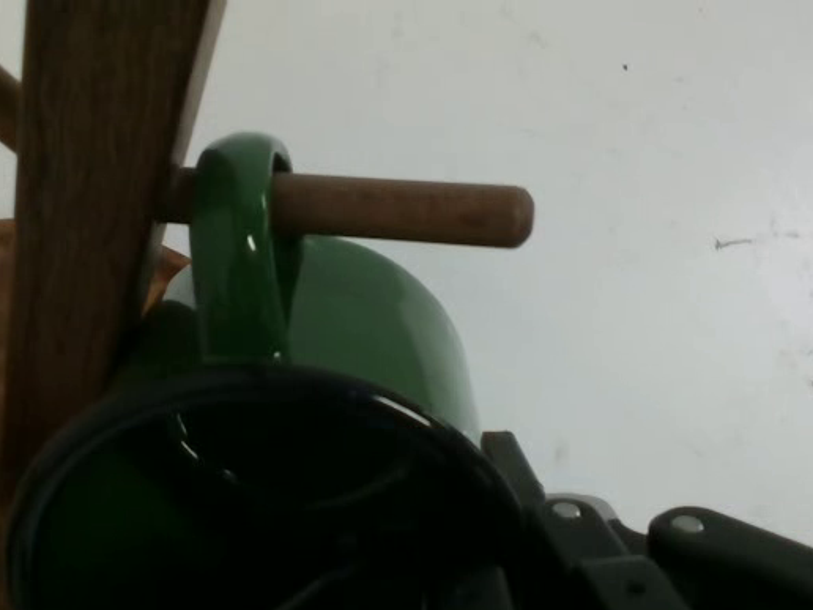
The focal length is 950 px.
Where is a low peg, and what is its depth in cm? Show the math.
Location: (397, 210)
Opposite edges: (273, 203), (533, 218)
Apparent size = sqrt((533 - 273)^2 + (218 - 203)^2) = 260 px
True size: about 4.0 cm
Depth = focal length * true size / apparent size = 950 * 4.0 / 260 = 14.6 cm
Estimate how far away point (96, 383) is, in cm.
17.3
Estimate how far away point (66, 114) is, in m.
0.120
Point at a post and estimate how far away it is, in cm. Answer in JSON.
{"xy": [100, 207], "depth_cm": 13.4}
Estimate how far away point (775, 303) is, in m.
0.405
